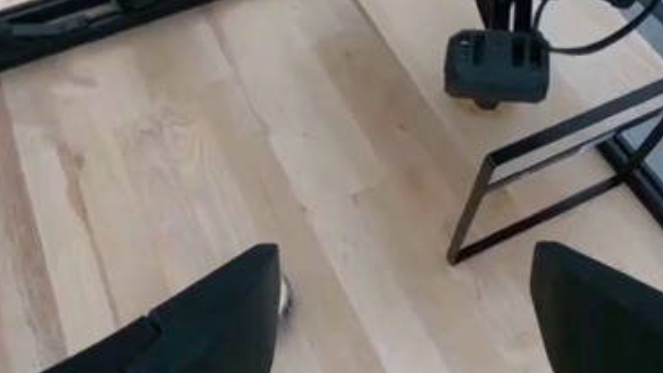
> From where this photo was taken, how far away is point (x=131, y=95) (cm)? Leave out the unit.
63.3
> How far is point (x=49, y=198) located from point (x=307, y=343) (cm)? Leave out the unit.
29.3
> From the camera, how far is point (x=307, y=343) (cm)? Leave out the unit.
50.1
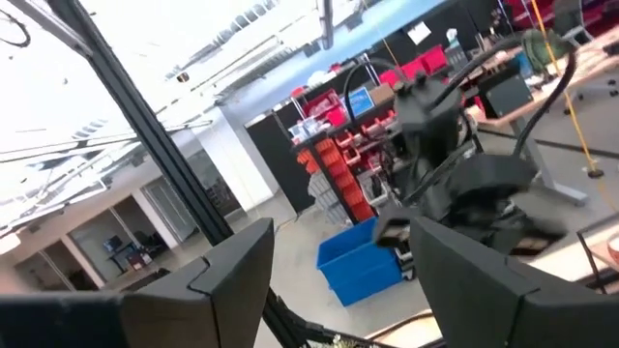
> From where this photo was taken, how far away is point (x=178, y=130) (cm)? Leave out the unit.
516.8
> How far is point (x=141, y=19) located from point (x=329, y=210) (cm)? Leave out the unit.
277.2
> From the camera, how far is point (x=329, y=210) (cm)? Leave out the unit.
284.7
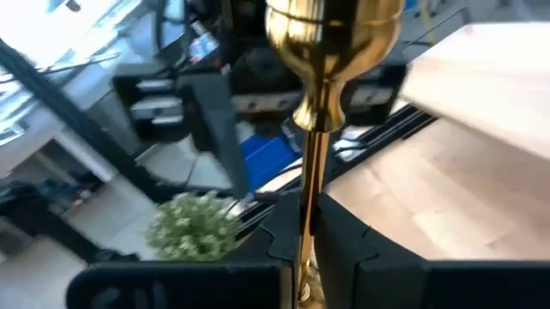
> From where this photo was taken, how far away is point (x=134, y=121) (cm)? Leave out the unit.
18.4
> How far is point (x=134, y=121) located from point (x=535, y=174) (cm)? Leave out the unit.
50.7
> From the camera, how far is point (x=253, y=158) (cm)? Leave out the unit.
237.0
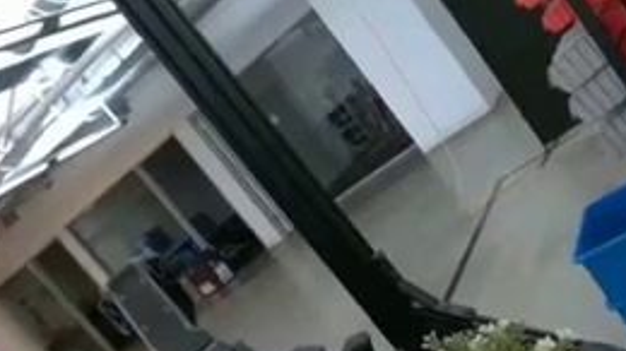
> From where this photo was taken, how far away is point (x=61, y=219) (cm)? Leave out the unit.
568.9
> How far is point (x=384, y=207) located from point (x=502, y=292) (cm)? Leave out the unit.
208.0
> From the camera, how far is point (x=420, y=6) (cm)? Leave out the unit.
538.0
